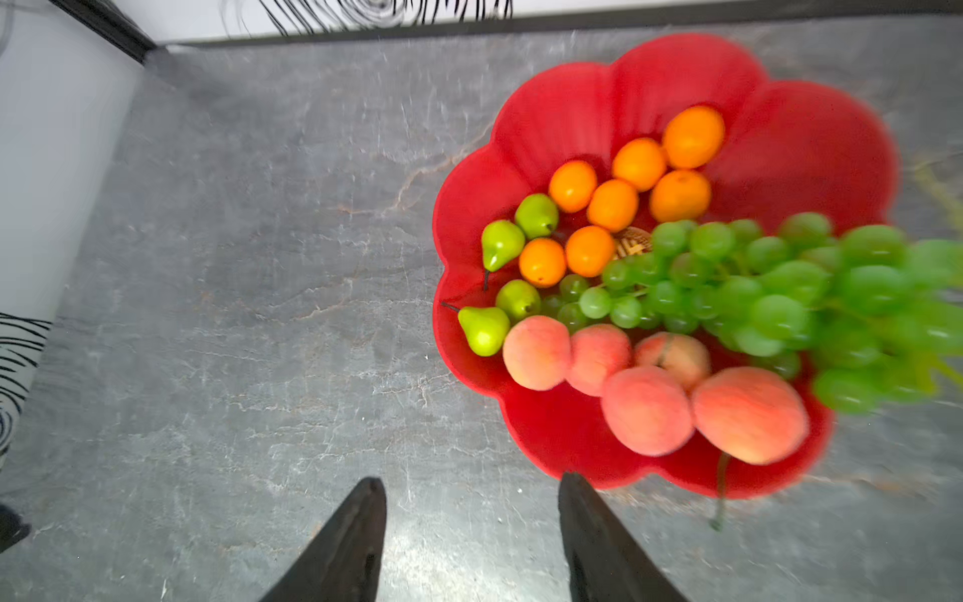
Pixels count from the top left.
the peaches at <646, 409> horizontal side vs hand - right
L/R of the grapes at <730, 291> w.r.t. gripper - right
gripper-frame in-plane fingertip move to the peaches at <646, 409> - 9 centimeters right; 3 centimeters down
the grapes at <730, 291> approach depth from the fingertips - 8 centimeters
